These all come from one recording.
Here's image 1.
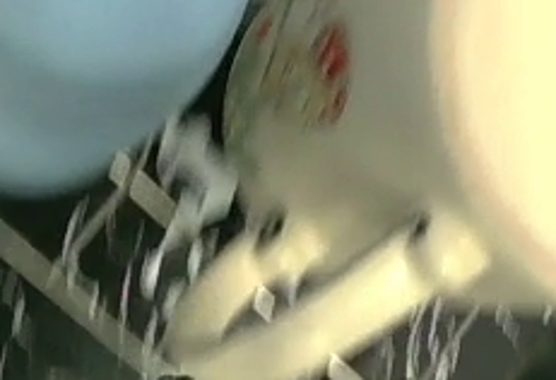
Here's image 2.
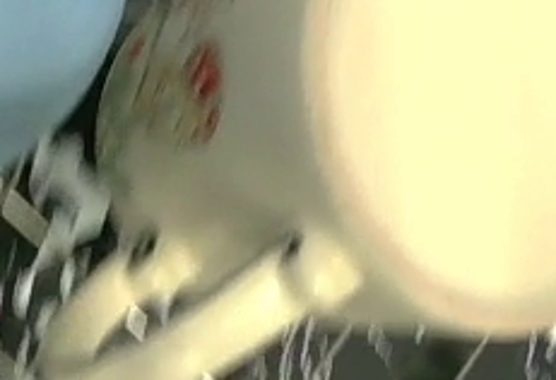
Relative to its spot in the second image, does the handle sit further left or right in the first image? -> Right
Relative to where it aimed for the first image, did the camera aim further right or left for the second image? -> Right
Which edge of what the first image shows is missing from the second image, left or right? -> Left
